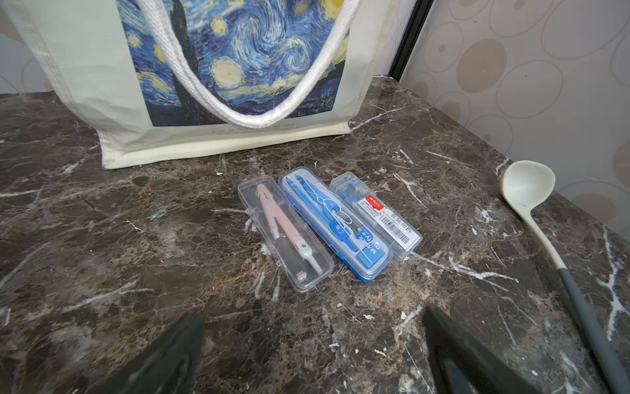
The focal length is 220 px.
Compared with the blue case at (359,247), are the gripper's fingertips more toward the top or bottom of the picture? Bottom.
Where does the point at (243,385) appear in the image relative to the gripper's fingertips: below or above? Below.
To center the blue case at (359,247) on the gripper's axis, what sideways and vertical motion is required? Right by 5.1 cm, down by 6.4 cm.
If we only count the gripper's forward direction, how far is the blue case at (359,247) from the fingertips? 12.5 cm.
